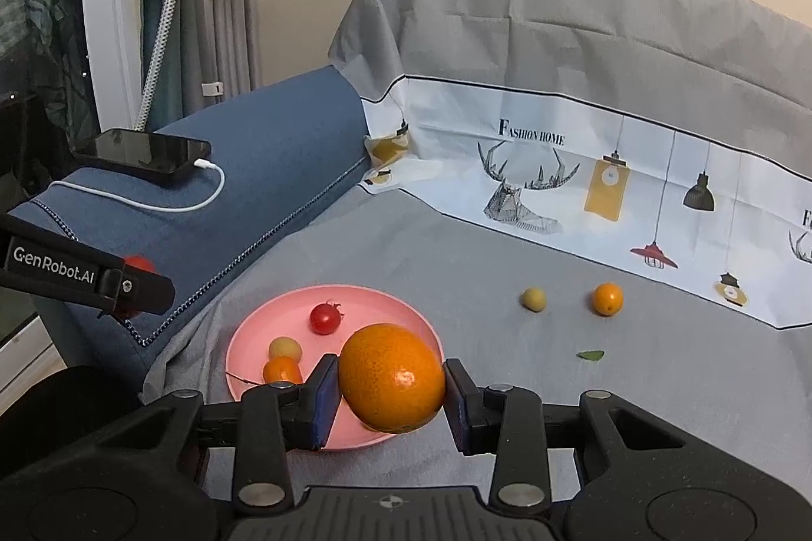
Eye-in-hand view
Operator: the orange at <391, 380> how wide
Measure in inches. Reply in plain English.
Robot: Edge to edge, the orange at <391, 380> spans 1.4 inches.
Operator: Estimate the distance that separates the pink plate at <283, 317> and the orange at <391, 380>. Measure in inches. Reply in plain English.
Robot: In the real scene, the pink plate at <283, 317> and the orange at <391, 380> are separated by 13.4 inches, point to point.
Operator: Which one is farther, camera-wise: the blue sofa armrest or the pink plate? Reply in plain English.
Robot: Checking the blue sofa armrest against the pink plate, the farther from the camera turns out to be the blue sofa armrest.
